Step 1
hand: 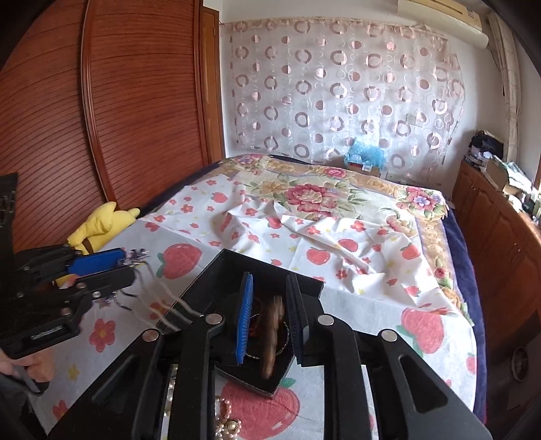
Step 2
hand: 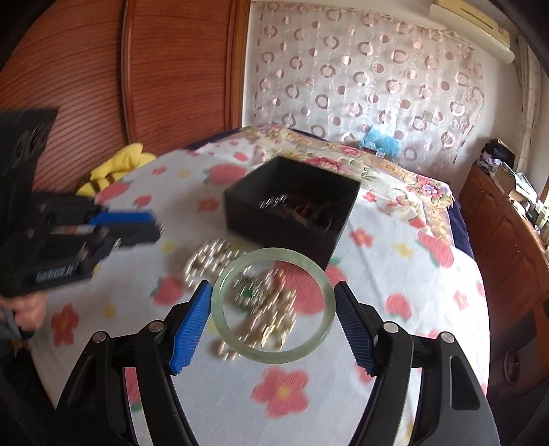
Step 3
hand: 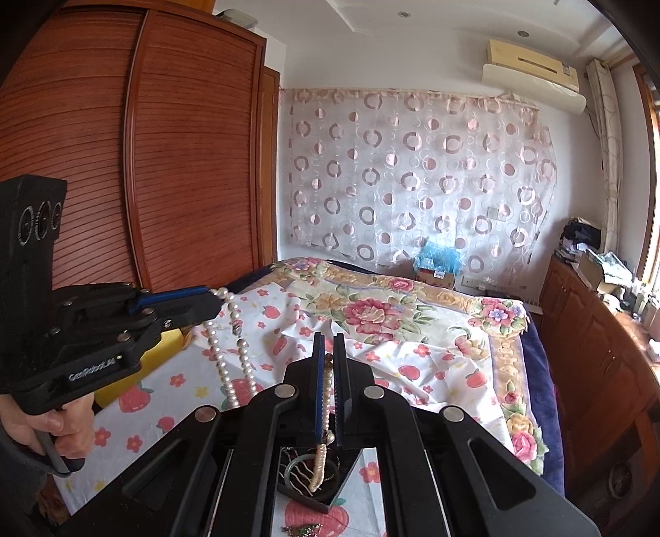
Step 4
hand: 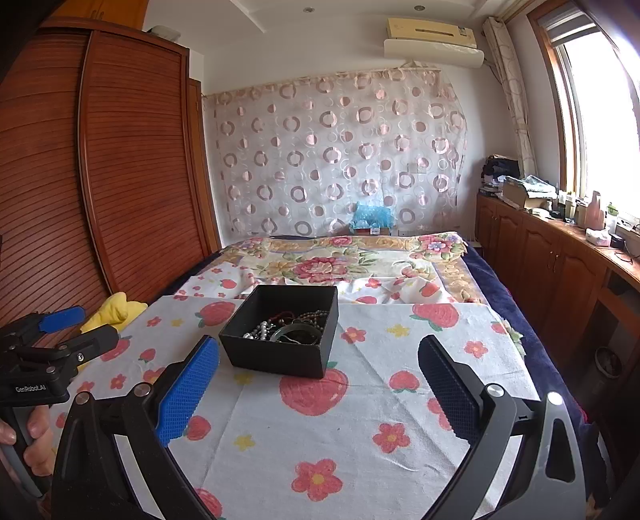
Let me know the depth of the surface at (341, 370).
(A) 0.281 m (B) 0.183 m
(A)
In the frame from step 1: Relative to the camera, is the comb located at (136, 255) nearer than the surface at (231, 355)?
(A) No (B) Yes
(A)
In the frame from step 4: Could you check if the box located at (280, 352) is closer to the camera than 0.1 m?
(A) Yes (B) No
(B)
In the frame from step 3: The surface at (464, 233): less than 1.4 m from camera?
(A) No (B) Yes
(A)
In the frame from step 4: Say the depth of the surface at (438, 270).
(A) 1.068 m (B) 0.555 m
(A)
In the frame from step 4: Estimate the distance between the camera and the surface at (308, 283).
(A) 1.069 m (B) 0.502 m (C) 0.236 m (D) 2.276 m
(A)
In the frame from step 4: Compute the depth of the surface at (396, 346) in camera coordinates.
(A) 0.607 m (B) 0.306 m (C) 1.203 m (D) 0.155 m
(B)
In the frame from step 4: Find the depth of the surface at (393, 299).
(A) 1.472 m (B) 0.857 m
(B)
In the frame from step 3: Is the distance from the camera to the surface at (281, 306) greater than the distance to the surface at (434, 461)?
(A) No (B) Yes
(B)
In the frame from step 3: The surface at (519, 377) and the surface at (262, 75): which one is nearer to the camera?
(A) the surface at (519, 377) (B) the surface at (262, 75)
(A)
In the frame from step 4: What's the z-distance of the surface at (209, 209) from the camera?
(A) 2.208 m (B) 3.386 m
(A)
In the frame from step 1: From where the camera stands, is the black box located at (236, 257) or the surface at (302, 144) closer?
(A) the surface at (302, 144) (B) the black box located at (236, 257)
(B)
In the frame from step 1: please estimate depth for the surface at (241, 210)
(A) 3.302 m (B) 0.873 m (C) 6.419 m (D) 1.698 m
(B)
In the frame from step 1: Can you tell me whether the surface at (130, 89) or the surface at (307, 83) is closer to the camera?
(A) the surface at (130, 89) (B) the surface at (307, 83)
(A)
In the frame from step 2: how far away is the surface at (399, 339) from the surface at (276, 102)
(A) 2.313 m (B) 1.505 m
(A)
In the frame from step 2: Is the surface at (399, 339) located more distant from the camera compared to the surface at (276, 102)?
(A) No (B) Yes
(A)
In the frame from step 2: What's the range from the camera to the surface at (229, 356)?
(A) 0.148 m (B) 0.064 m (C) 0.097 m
(A)
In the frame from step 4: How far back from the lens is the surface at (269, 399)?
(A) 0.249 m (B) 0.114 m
(A)
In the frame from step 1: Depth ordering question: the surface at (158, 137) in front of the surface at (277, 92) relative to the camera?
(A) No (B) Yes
(B)
